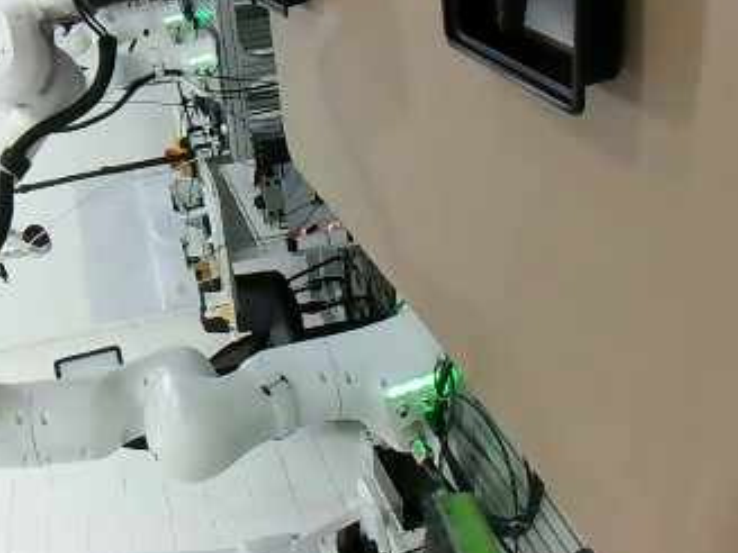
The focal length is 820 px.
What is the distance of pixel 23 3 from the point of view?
0.80m

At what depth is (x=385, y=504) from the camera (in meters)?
1.27

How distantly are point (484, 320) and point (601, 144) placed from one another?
0.665 feet

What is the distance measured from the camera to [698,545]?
335 millimetres

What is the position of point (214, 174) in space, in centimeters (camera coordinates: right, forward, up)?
(-52.9, 276.5, 35.9)

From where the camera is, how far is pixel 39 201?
2.95m

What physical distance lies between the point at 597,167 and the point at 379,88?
12.67 inches

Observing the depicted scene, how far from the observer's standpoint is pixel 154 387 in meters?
0.98

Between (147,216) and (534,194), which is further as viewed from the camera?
(147,216)

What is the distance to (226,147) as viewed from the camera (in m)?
2.88

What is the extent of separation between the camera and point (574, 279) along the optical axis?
0.42 metres

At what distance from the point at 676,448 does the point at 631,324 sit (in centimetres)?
6.1

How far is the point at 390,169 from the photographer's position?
68.0cm

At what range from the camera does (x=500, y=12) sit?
42.3 cm

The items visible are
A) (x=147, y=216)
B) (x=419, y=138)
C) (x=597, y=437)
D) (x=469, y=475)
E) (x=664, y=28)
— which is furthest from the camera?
(x=147, y=216)

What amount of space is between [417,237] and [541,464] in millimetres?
223

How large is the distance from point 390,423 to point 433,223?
504 millimetres

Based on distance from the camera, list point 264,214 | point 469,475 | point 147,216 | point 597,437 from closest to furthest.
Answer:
point 597,437 → point 469,475 → point 147,216 → point 264,214

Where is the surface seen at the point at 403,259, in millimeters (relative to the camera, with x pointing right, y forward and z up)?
(30, 692, 14)

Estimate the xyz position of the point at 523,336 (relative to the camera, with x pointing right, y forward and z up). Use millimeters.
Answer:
(95, 492, -36)

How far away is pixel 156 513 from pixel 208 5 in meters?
2.24

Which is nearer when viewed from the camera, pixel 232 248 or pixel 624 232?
pixel 624 232

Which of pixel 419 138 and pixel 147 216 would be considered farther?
pixel 147 216
